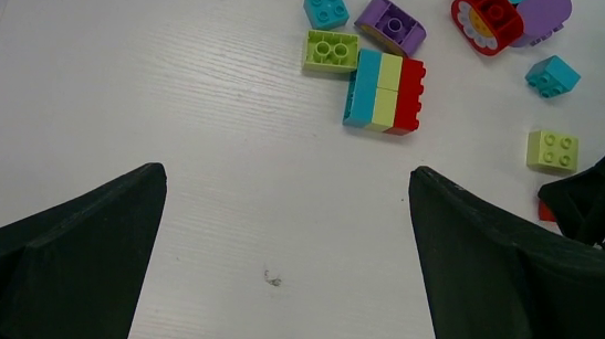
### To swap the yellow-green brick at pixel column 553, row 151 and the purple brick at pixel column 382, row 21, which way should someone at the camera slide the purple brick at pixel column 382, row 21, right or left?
right

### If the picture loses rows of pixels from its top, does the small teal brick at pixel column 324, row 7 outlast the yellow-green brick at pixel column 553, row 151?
no

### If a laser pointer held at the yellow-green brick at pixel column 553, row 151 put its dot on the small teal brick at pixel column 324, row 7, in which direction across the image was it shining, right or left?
left

